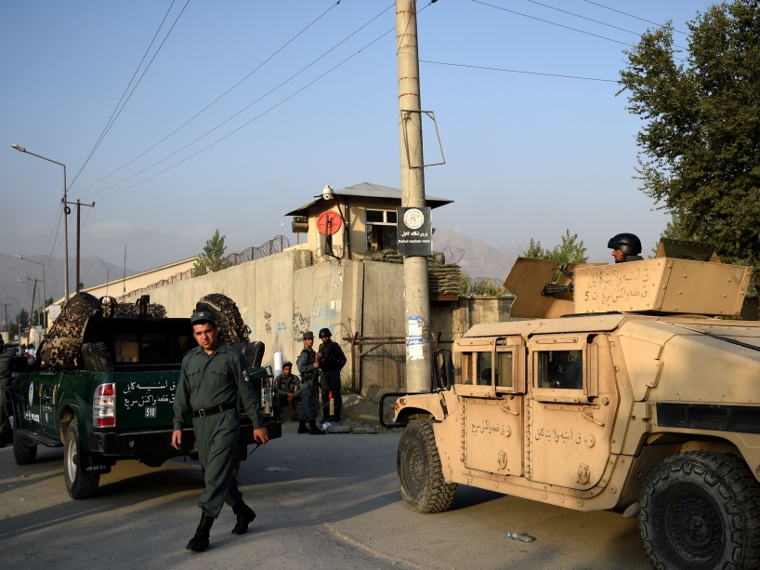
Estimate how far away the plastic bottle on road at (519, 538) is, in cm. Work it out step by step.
Edge pixels: (507, 533), (535, 540)
Actual size ≈ 24.5 cm
Size in the image = √((535 − 507)² + (540 − 533)²) = 29 px
Focal length ≈ 800 px
Distance = focal length × actual size / size in the image = 800 × 24.5 / 29 = 675.9 cm
